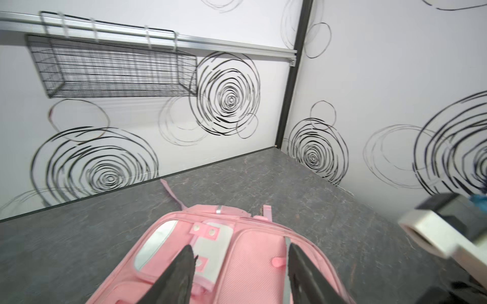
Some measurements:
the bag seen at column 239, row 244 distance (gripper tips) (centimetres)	22.9
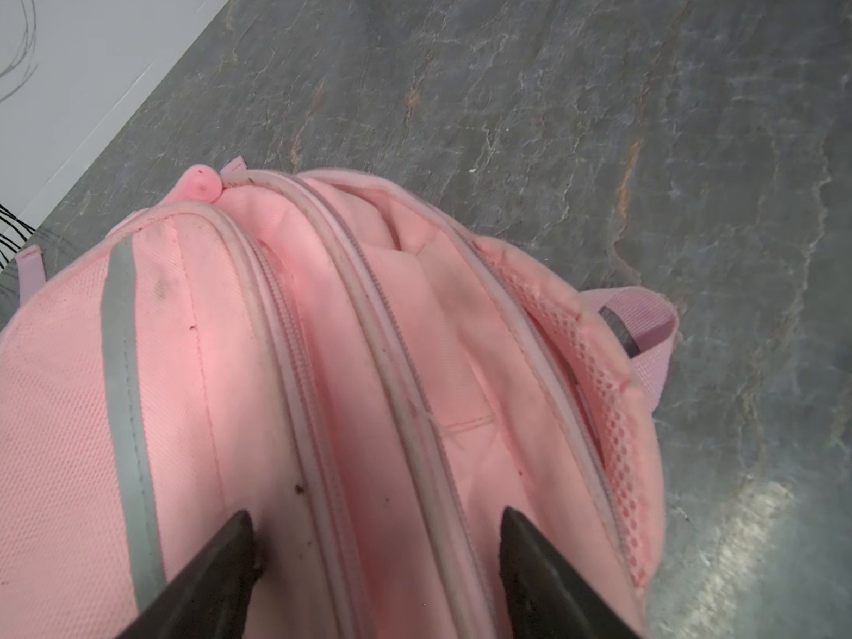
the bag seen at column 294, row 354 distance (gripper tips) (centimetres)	4.8
